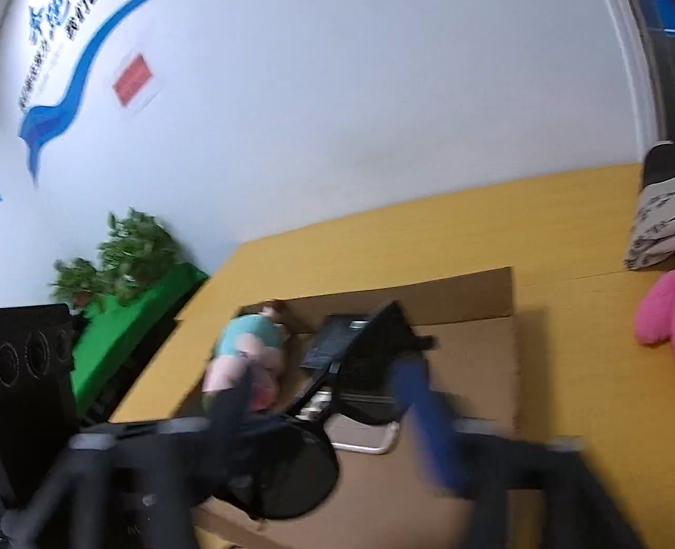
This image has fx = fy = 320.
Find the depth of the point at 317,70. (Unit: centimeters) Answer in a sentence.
The camera sees the point at 317,70 at a depth of 67.9 cm.
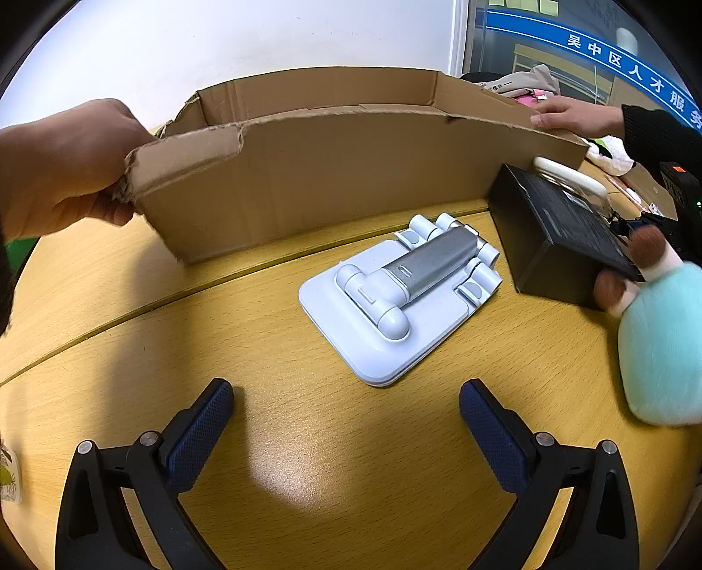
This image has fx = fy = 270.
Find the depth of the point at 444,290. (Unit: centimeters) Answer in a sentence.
The camera sees the point at 444,290 at a depth of 13.5 cm.
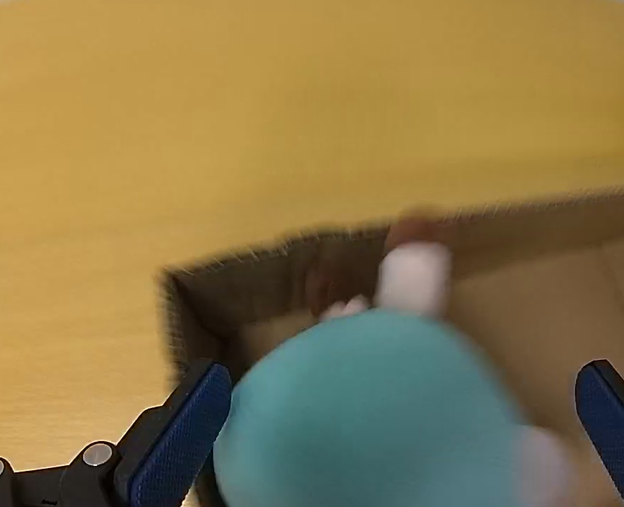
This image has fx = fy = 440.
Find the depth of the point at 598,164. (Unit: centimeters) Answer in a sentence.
The camera sees the point at 598,164 at a depth of 31.6 cm.
